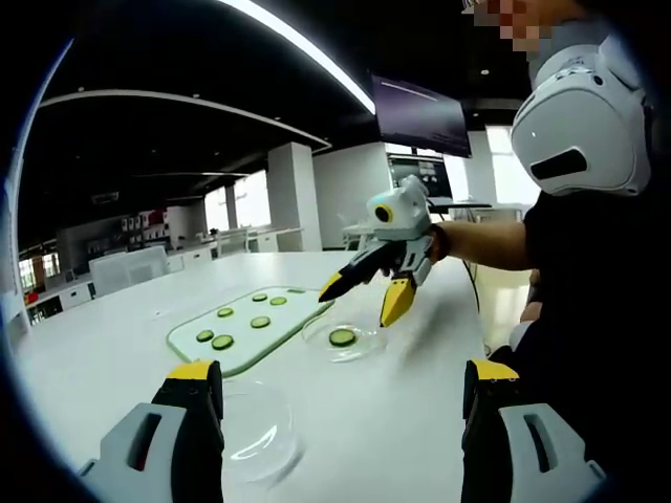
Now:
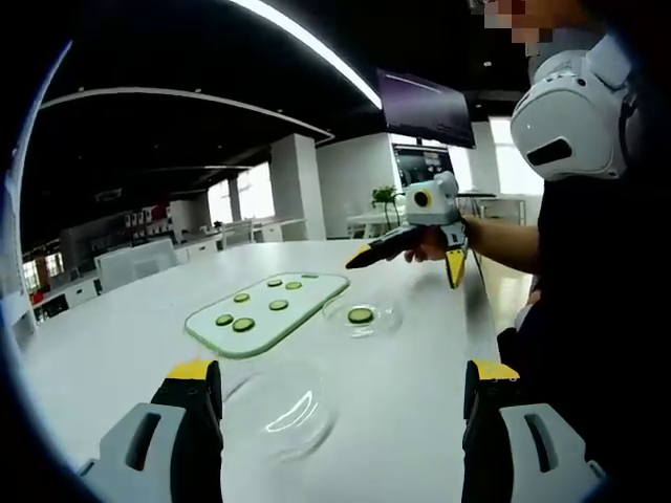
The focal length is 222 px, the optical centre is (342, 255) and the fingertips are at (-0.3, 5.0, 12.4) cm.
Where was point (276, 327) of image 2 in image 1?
[255, 347]
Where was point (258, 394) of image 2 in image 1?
[231, 419]
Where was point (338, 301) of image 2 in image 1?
[319, 321]
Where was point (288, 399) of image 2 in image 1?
[260, 427]
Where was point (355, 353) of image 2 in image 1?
[335, 379]
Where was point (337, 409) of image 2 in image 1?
[307, 440]
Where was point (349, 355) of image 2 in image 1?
[325, 382]
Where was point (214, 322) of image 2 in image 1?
[195, 337]
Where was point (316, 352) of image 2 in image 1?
[291, 378]
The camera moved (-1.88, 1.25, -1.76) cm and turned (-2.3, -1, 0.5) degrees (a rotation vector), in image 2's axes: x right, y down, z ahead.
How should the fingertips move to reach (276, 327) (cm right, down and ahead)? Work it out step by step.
Match in image 1: (255, 347)
Lens distortion: too large to triangulate
Estimated depth ≈ 27.3 cm
Right of the camera ≈ -8.8 cm
Down from the camera ≈ 9.5 cm
From the fingertips = (right, down, depth) - fingertips = (-8.8, 9.5, 27.3) - (-0.3, 5.0, 12.4) = (-8.5, 4.5, 14.9) cm
Between the fingers? no
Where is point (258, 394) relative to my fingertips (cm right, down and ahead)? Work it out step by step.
Match in image 1: (231, 419)
Lens distortion: too large to triangulate
Estimated depth ≈ 16.1 cm
Right of the camera ≈ -7.6 cm
Down from the camera ≈ 12.6 cm
From the fingertips = (right, down, depth) - fingertips = (-7.6, 12.6, 16.1) - (-0.3, 5.0, 12.4) = (-7.3, 7.6, 3.7) cm
Between the fingers? no
